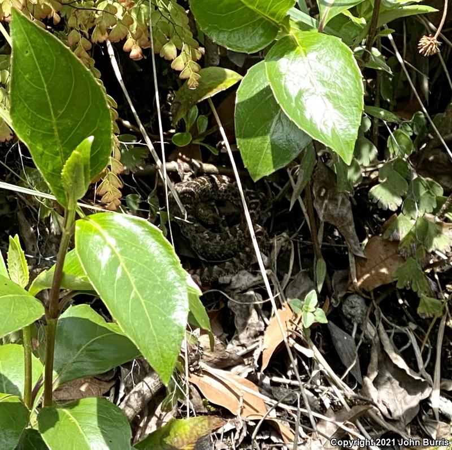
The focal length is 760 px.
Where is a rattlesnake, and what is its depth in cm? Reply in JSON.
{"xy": [218, 223], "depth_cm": 91.8}
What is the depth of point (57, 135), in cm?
50.0
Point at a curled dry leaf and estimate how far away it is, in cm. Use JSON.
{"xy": [236, 396], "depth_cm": 79.6}
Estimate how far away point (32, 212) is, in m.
0.863
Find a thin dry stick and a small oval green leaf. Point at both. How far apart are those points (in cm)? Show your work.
Thin dry stick: pixel (260, 256), depth ≈ 76.2 cm
Small oval green leaf: pixel (203, 90), depth ≈ 82.3 cm
Difference in the image plane ≈ 18.8 cm
Depth difference = 82.3 - 76.2 = 6.1 cm
Straight-line distance = √(difference in the image plane² + depth difference²) = √(18.8² + 6.1²) = 19.8 cm
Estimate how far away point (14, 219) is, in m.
0.875
